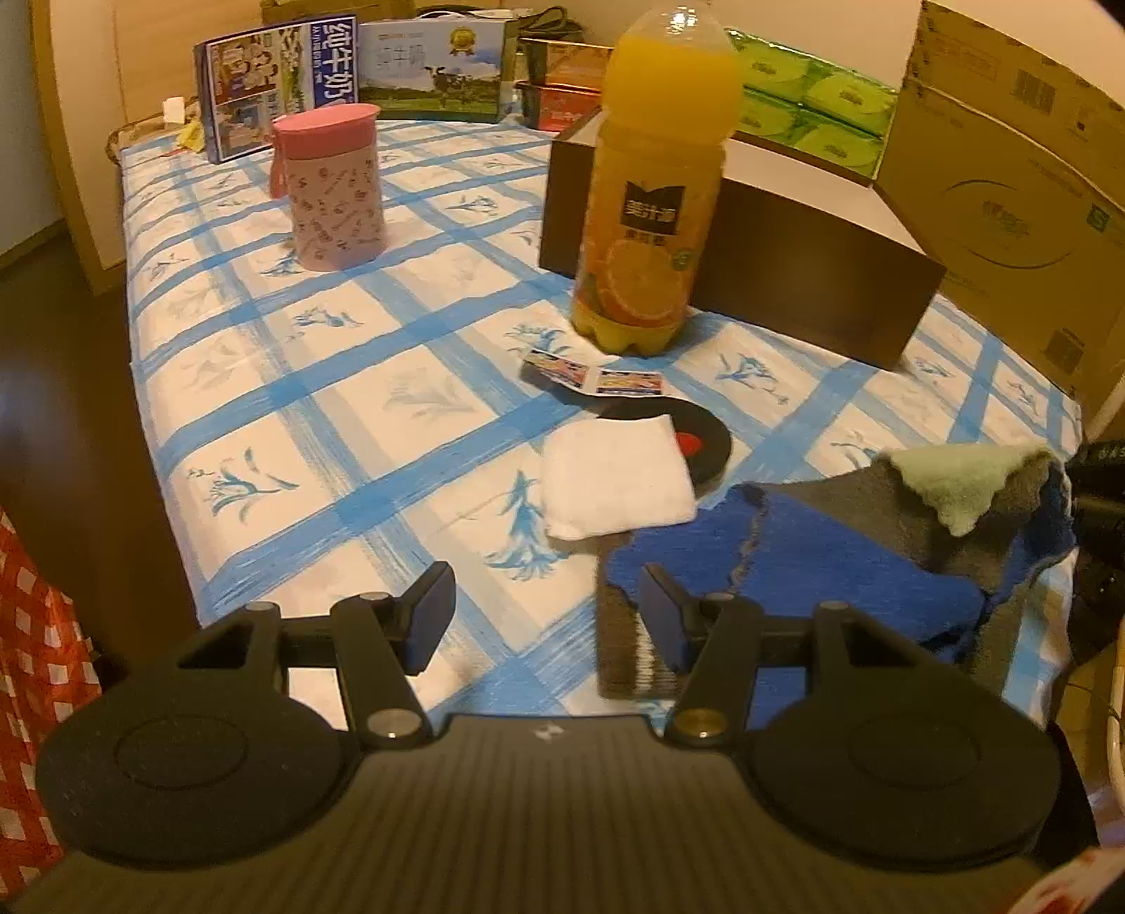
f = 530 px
In a horizontally flipped, selfie-style version of this photo, is the brown box at <806, 255> on the left or right? left
If you trim the photo inward from its right edge, which gets cut off first, the pink cup or the black disc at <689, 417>? the black disc
Which way, left or right, would the pink cup travel in the picture if someone kicked it straight away from the black disc? left
